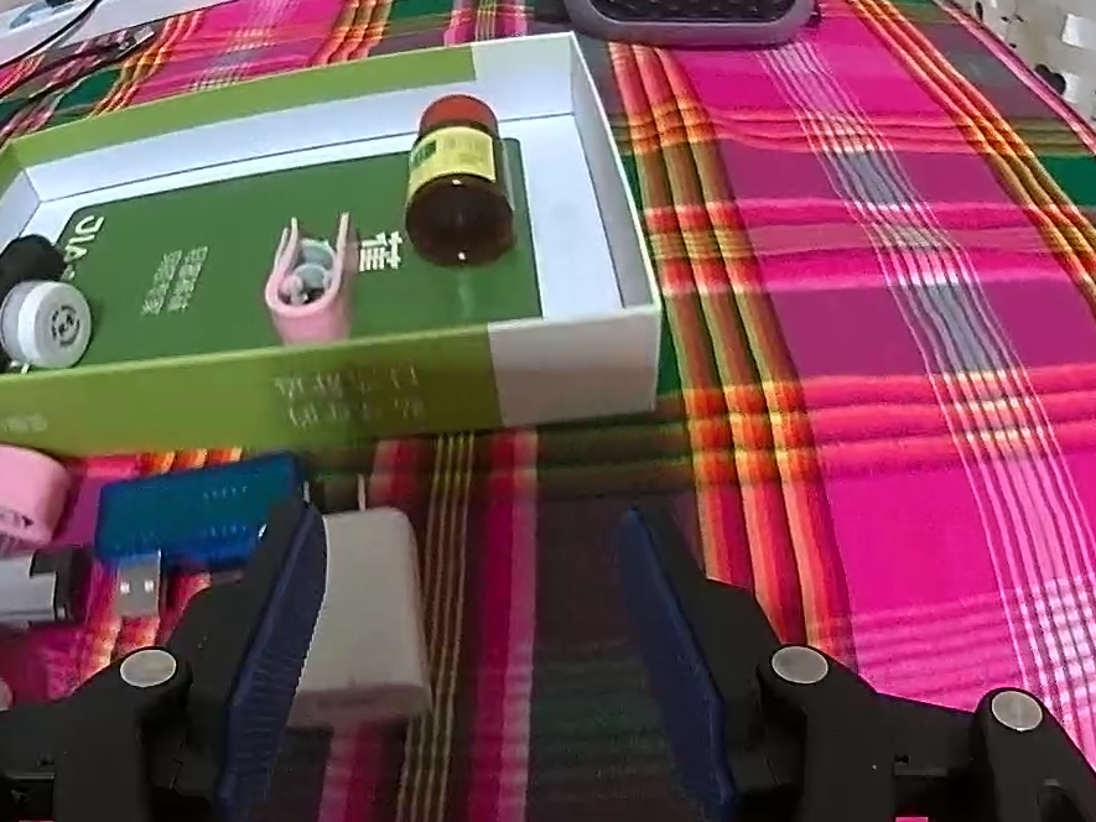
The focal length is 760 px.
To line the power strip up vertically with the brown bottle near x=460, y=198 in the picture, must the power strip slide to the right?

Yes

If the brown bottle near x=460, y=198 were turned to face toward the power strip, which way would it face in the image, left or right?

Left

